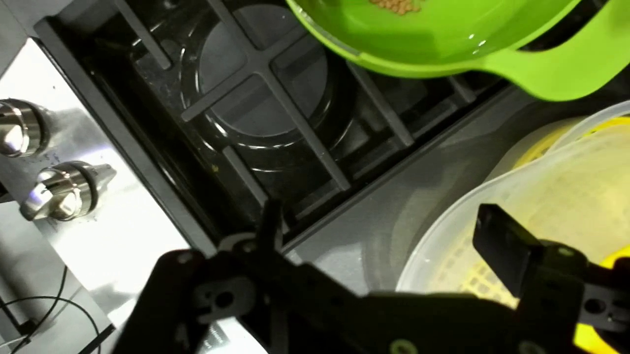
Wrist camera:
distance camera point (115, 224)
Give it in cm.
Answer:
33.3 cm
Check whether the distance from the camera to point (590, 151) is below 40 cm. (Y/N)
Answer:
Y
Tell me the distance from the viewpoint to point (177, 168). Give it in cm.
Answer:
31.6 cm
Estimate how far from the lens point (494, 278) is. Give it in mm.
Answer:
202 mm
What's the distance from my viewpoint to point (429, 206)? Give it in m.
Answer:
0.294 m
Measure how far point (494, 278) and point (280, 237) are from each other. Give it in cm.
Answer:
13.3 cm
